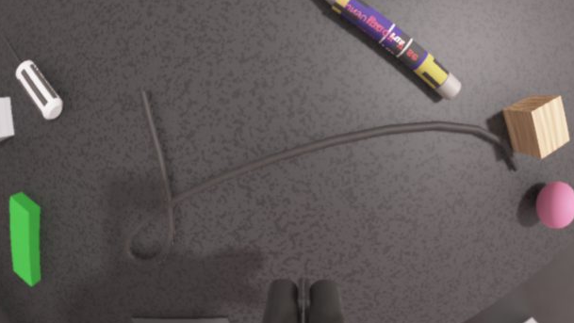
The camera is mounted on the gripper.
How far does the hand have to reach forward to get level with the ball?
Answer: Approx. 4.4 centimetres
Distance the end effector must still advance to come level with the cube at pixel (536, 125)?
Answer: Approx. 4.0 centimetres
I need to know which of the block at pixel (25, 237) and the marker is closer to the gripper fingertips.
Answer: The marker
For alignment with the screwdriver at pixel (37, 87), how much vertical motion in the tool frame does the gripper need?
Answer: Up 11.0 centimetres
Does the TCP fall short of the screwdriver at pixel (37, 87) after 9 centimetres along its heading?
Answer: Nope
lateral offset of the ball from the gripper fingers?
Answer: Right 18.2 centimetres
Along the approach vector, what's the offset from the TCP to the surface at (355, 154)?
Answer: Approx. 7.3 centimetres
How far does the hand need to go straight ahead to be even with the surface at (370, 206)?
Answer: Approx. 7.3 centimetres
